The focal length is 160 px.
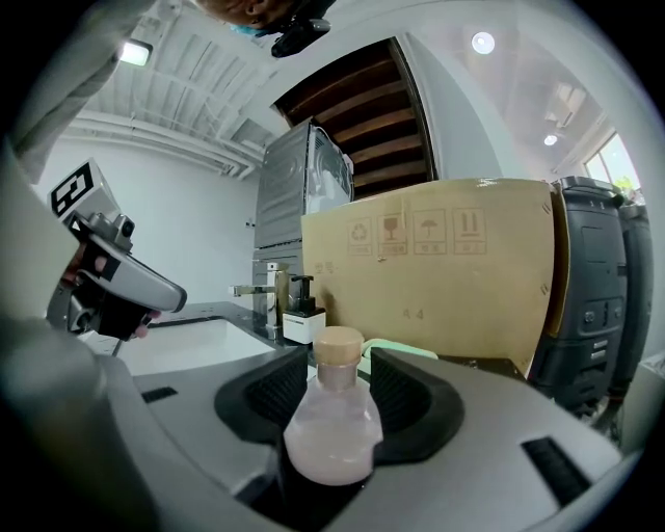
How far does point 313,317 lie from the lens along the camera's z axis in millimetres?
296

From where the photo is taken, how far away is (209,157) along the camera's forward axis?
1.522 meters

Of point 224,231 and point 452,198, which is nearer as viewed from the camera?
point 452,198

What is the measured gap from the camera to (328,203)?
836 millimetres

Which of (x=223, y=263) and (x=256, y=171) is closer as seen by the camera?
(x=223, y=263)

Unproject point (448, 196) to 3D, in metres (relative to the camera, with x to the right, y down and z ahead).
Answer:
(0.169, -0.108, 0.194)

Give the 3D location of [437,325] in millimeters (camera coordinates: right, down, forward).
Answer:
(167, 93, 222)

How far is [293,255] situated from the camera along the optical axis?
0.784 meters

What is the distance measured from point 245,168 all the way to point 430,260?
2.709 meters

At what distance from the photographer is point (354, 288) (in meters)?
0.302

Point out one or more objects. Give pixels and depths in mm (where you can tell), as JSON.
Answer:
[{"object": "bottle", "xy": [333, 437]}, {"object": "large cardboard box", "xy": [436, 270], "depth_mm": 217}]

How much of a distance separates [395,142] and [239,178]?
228.0 centimetres

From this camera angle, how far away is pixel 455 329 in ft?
0.679

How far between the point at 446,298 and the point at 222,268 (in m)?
2.588

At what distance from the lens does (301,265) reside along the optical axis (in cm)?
75.1

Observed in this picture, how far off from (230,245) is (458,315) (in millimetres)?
2657

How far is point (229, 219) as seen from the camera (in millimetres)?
2080

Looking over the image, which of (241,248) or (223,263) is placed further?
(241,248)
